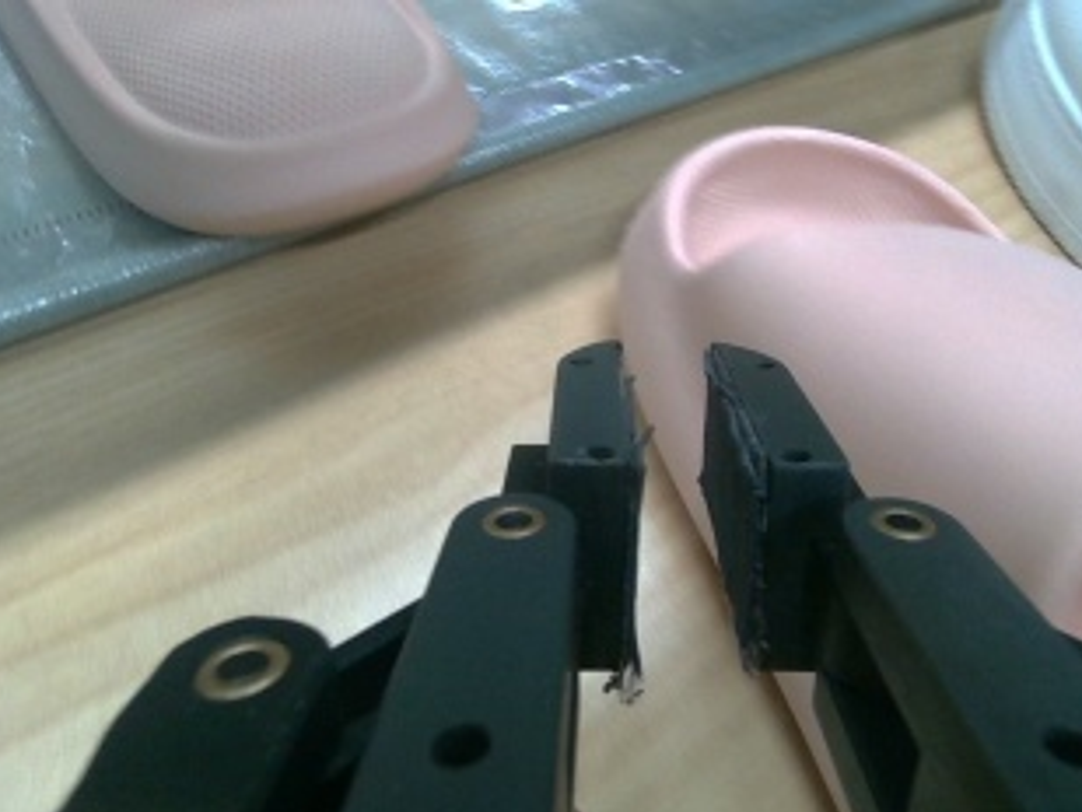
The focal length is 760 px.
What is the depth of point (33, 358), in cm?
16.0
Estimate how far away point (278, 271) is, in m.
0.183
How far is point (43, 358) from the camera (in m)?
0.160
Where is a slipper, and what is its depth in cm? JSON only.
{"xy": [264, 113], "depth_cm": 16.2}
